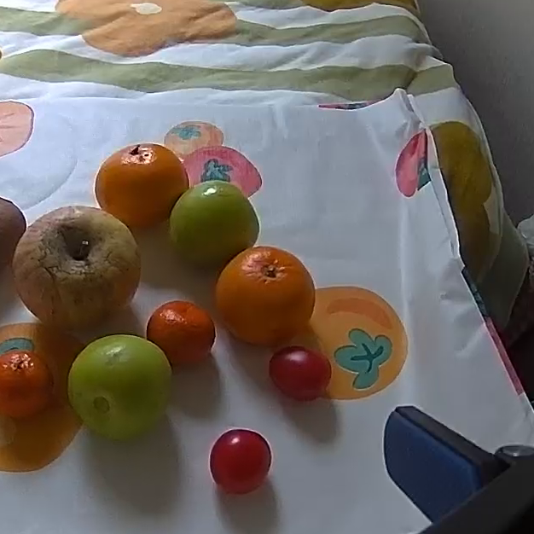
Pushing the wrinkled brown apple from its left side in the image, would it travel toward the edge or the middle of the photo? the middle
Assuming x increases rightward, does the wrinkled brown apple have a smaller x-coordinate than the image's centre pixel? yes
